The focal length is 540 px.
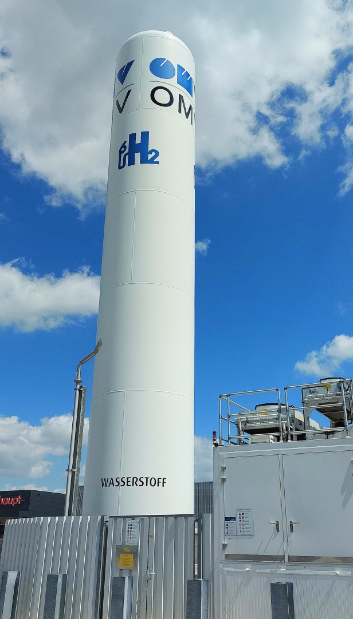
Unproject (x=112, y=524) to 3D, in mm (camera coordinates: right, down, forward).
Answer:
(-1321, 4417, 11109)

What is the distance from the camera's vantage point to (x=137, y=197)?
1550 cm

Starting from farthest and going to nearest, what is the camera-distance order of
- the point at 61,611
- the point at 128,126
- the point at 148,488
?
the point at 128,126, the point at 148,488, the point at 61,611

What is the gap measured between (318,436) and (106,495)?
514 centimetres

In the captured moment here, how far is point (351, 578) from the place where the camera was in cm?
888

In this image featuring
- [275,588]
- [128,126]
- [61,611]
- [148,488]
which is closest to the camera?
[275,588]

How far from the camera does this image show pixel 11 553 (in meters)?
12.2

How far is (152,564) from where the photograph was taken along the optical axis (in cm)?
1046

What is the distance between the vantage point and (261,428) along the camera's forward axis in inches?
471

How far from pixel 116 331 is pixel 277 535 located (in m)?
6.73

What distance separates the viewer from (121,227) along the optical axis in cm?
1545

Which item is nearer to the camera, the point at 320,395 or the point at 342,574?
the point at 342,574

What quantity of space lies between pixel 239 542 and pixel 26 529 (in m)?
4.92

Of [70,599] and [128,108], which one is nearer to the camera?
[70,599]

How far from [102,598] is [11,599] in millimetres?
2011

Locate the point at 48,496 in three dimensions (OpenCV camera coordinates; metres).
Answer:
(-11.31, 16.53, 47.95)

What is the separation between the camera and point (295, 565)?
9.45 m

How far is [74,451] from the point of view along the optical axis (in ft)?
46.8

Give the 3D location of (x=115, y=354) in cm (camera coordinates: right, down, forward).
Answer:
(-159, 119, 1414)

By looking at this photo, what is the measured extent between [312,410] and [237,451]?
2.01m

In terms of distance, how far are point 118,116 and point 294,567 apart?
534 inches

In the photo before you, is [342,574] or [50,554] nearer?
[342,574]

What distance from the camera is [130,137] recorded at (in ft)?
53.3
